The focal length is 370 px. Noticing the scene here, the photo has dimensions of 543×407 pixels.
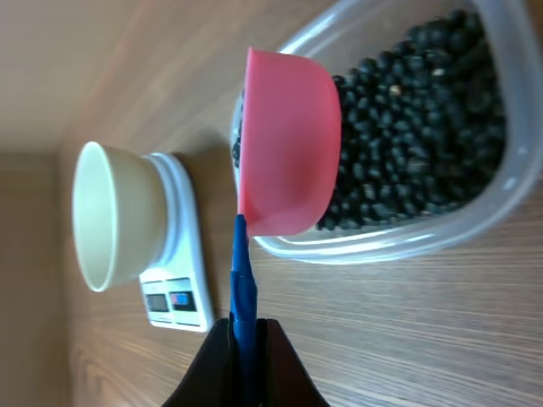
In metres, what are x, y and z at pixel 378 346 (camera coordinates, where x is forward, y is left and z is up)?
(0.252, -0.072, -0.097)

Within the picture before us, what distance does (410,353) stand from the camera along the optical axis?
23.5cm

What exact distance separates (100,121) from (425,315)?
0.682m

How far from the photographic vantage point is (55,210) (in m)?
1.056

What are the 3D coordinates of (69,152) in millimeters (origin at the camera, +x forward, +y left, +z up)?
(902, 515, 131)

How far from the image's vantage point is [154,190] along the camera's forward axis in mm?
384

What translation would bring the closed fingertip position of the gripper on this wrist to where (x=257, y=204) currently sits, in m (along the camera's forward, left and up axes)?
(0.023, -0.001, 0.034)

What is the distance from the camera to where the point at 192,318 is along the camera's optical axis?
0.407 m

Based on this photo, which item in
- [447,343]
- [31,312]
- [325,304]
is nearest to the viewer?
[447,343]

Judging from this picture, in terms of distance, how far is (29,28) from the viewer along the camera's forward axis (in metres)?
0.554

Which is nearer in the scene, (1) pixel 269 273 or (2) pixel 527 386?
(2) pixel 527 386

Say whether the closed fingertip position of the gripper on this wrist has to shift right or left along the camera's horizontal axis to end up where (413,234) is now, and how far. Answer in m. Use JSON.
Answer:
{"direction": "right", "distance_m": 0.065}

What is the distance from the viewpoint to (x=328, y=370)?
0.936ft

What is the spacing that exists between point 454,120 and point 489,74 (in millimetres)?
28

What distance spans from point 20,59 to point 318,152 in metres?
0.726

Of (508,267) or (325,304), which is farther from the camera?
(325,304)

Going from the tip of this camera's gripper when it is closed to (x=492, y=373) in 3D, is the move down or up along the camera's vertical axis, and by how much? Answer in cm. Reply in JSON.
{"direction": "down", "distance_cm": 5.6}

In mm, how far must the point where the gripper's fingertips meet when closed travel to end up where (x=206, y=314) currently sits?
317

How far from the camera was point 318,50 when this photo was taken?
19.8 centimetres

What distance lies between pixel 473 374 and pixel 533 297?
0.055m

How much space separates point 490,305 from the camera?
20.0cm

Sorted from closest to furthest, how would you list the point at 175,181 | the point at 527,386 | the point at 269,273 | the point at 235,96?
the point at 527,386, the point at 269,273, the point at 235,96, the point at 175,181

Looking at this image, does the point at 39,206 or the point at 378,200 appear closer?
the point at 378,200

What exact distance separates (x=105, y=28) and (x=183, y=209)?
393mm

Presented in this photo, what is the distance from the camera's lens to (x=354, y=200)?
22.5cm

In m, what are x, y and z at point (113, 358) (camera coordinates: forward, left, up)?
(0.690, 0.306, -0.302)

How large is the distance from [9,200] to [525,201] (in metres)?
1.182
